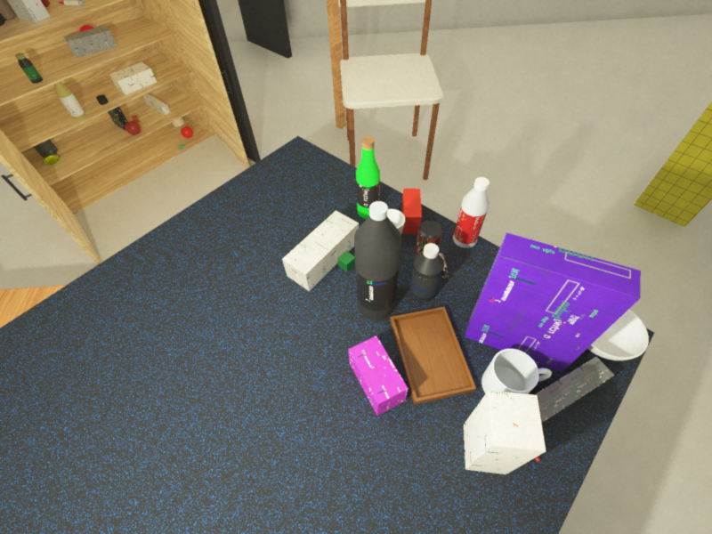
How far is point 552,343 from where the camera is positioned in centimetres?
73.3

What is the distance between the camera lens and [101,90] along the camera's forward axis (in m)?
1.937

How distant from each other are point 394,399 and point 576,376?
1.166ft

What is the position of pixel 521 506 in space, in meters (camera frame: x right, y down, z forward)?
(0.281, 0.407, 0.656)

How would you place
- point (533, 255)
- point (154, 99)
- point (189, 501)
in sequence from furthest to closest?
point (154, 99), point (189, 501), point (533, 255)

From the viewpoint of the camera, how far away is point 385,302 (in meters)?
0.822

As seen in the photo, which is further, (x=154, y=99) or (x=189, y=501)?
(x=154, y=99)

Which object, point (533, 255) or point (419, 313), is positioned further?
point (419, 313)

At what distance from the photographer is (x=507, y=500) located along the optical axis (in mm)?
662

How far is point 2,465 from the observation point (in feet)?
2.353

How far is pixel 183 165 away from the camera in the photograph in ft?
7.110

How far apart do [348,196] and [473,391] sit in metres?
0.626

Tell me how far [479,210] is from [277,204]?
21.90 inches

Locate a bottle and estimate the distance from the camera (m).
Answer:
[472, 214], 0.900 m

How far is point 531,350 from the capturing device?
2.550ft

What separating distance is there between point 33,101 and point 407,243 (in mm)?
2014

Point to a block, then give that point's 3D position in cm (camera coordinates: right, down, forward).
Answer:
(411, 210), at (14.2, -14.5, 99.1)

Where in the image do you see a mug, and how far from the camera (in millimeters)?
[513, 373], 790 millimeters

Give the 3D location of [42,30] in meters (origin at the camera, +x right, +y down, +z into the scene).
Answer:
(-1.413, -1.065, 1.744)

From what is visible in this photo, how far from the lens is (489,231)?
71.46 inches
